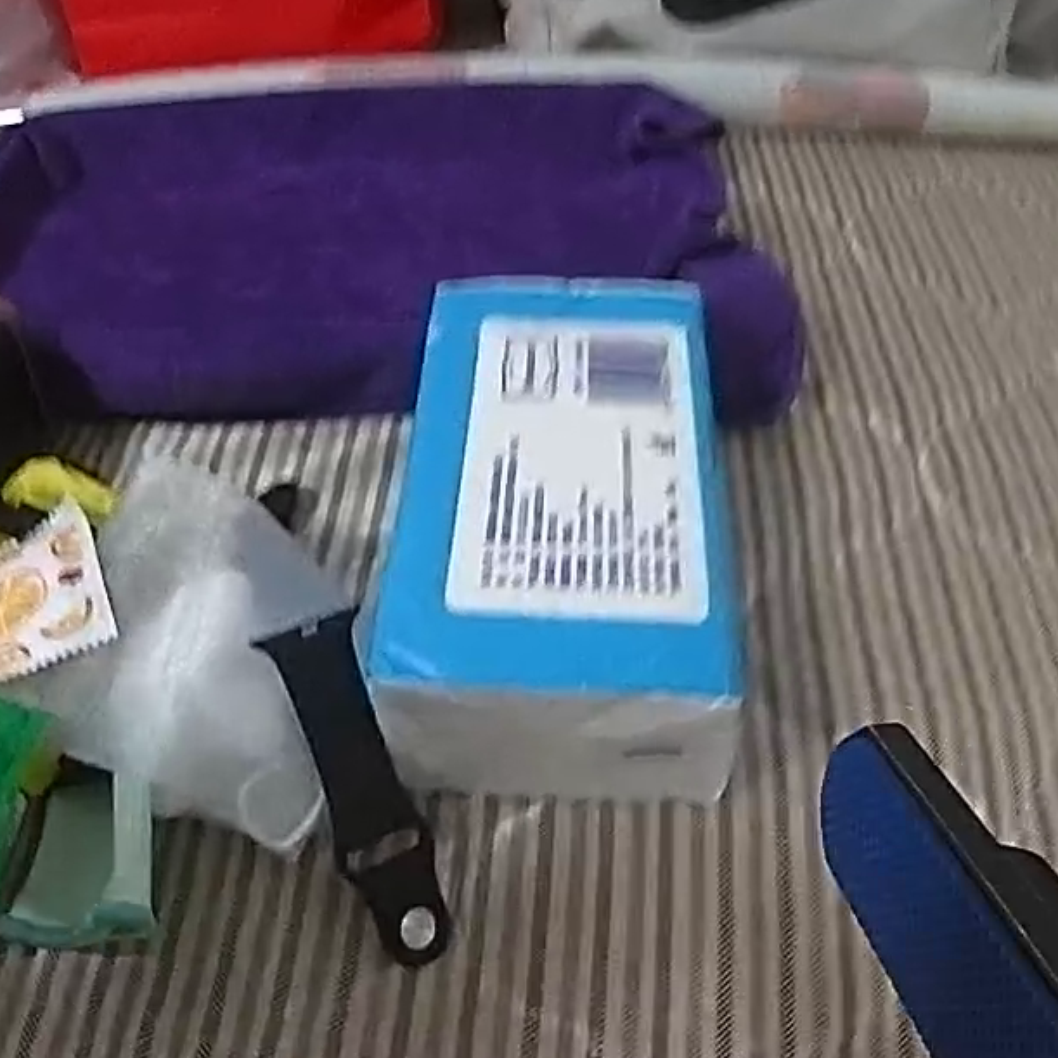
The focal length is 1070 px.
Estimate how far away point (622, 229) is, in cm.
44.6
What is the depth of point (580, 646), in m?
0.240
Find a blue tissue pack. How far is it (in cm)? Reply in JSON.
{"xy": [558, 613], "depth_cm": 24.7}
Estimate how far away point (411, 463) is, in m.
0.292
